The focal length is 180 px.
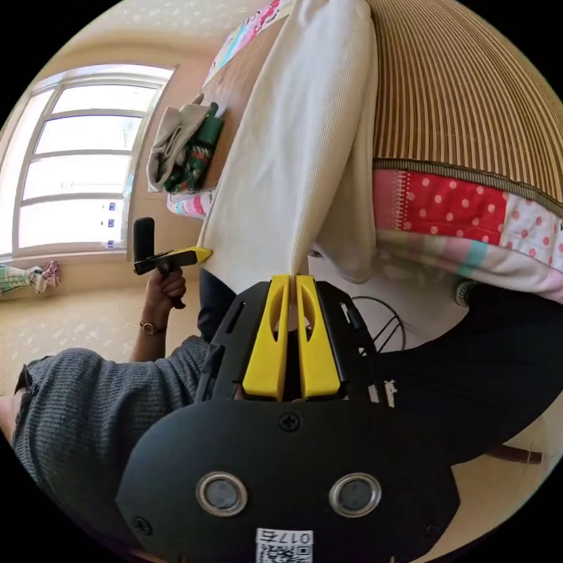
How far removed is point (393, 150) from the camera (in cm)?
14.2

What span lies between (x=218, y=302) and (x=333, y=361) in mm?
403

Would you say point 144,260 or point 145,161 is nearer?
point 144,260

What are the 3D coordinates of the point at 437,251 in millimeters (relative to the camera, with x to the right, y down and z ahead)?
(171, -33, 154)

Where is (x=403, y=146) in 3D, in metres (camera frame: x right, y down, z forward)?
(0.126, -0.142, 0.133)

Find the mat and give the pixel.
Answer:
(472,92)

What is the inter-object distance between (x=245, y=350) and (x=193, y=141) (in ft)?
2.08

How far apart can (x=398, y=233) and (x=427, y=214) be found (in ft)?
0.14

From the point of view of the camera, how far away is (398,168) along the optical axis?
143mm

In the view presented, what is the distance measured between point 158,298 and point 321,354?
38.8 centimetres

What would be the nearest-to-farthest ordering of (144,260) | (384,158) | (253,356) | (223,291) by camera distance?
(253,356) < (384,158) < (144,260) < (223,291)

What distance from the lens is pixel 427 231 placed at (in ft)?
0.49

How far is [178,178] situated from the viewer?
462 millimetres

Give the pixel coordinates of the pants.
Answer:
(296, 144)

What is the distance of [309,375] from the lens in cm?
6.2

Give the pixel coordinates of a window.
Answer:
(74, 164)

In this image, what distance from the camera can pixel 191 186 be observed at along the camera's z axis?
0.48 metres

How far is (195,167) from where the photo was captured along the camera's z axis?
0.46m

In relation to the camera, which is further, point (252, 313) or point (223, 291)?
point (223, 291)

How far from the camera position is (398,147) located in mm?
137
